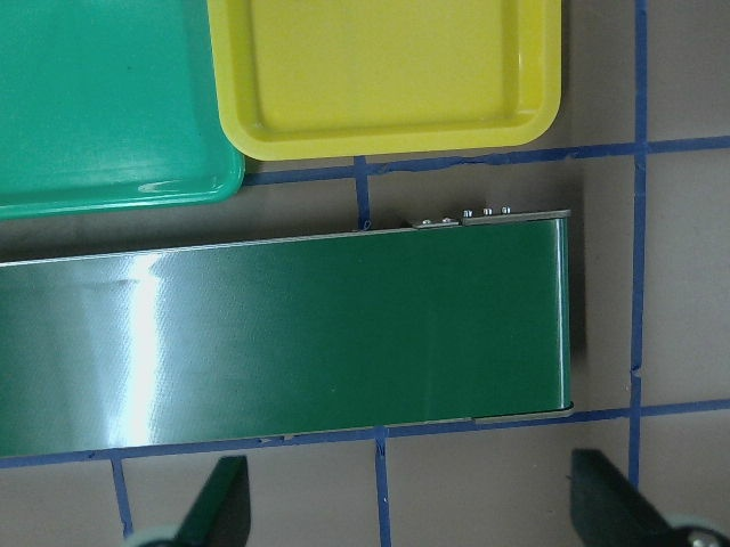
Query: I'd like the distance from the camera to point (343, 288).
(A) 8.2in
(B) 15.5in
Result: B
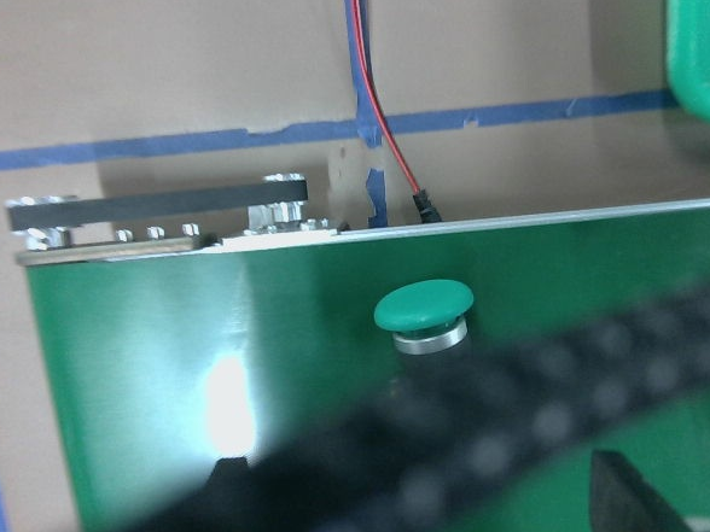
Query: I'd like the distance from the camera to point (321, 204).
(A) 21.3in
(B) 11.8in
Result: B
